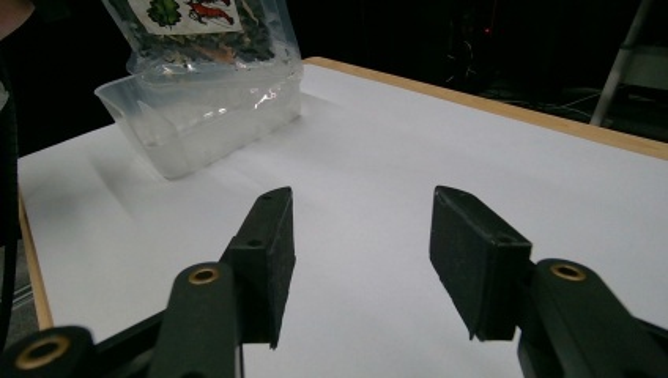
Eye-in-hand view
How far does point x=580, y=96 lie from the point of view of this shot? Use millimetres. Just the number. 1773
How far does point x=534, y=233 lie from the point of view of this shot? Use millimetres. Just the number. 287
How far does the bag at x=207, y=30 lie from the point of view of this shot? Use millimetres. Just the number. 343
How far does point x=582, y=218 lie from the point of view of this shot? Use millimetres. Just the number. 295
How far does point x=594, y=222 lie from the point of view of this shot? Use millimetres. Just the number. 289
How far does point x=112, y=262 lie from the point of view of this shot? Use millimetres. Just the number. 313
